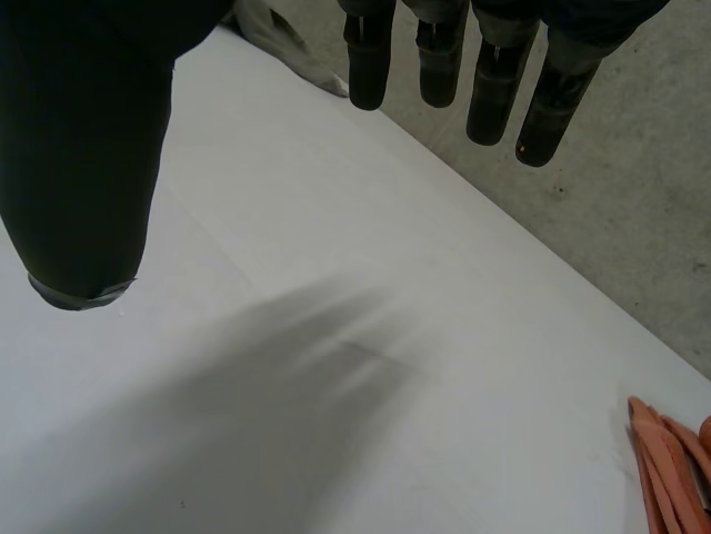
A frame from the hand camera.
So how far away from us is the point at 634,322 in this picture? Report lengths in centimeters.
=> 61.7 centimeters
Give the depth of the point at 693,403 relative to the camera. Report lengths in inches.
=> 19.1 inches
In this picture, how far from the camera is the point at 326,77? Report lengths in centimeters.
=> 69.1 centimeters
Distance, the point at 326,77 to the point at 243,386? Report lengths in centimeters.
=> 60.0 centimeters
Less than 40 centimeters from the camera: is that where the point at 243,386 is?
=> yes
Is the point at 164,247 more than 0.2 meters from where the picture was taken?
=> yes
